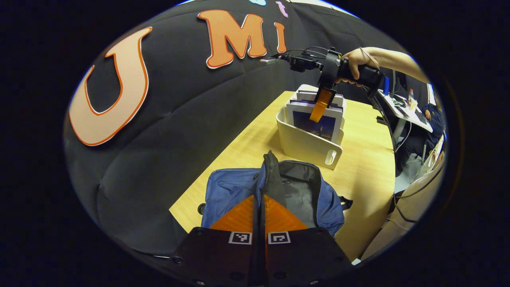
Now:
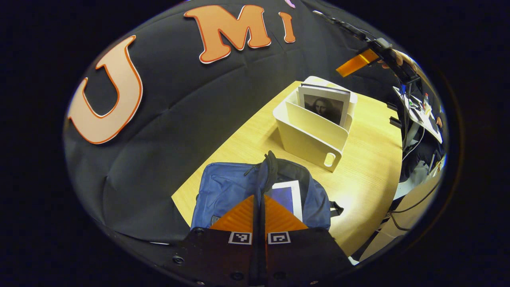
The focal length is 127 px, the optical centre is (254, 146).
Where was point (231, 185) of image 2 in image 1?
[241, 190]
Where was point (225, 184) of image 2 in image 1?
[235, 190]
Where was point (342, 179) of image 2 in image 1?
[344, 175]
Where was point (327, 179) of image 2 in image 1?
[330, 176]
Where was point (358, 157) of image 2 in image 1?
[354, 154]
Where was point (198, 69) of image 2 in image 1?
[204, 73]
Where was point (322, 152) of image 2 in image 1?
[323, 151]
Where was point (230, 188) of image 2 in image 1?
[240, 194]
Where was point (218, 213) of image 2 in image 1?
hidden
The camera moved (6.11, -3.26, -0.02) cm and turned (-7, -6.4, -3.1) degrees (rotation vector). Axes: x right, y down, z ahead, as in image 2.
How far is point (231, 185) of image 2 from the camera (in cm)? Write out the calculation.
In image 1: (241, 190)
Lens distortion: too large to triangulate
Depth ≈ 34.9 cm
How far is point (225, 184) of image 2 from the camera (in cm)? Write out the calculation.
In image 1: (235, 190)
Lens distortion: too large to triangulate
Depth ≈ 35.2 cm
